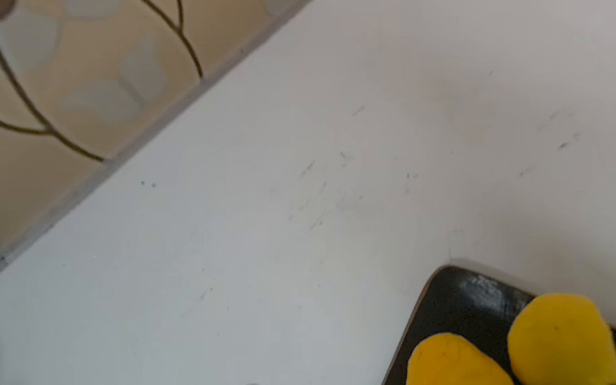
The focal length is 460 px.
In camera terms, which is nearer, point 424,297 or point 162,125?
point 424,297

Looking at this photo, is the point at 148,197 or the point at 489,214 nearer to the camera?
the point at 489,214

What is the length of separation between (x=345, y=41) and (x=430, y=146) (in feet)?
0.510

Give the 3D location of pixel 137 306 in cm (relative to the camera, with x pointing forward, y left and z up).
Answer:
(39.4, 11.7, -7.7)

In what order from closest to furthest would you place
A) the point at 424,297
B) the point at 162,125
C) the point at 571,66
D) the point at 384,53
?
1. the point at 424,297
2. the point at 571,66
3. the point at 384,53
4. the point at 162,125

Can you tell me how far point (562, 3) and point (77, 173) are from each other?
1.676 ft

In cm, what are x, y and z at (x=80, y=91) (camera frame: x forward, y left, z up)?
(49.2, 19.9, 9.1)

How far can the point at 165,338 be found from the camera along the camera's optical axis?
374mm

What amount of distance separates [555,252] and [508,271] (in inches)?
1.43

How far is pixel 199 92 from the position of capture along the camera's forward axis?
0.556 m

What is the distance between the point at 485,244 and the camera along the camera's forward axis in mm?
315

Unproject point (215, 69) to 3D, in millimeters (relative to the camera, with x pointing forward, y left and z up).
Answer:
(569, 98, 135)

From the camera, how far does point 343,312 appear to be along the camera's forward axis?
333mm

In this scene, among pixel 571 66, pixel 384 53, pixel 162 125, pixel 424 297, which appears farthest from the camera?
pixel 162 125

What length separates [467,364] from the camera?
234 mm

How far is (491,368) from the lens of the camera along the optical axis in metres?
0.232

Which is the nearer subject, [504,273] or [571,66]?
[504,273]

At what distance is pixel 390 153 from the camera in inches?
14.99

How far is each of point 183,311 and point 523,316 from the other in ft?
0.808

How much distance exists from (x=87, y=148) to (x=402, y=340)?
0.381 metres

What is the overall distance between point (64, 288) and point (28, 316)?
0.092ft

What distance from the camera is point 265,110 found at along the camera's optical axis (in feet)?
1.471

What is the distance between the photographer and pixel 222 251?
1.285 ft
